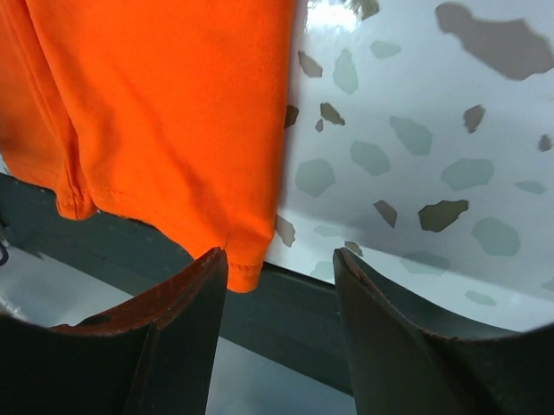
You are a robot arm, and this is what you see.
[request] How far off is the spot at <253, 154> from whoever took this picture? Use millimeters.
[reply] 141 millimeters
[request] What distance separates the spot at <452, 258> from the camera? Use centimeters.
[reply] 13.7 centimeters
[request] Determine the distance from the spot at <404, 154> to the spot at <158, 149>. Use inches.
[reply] 4.4 inches
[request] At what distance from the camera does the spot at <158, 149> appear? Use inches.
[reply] 6.6 inches
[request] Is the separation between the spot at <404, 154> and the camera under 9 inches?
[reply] yes
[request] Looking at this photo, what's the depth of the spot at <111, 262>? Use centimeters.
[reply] 30.7 centimeters
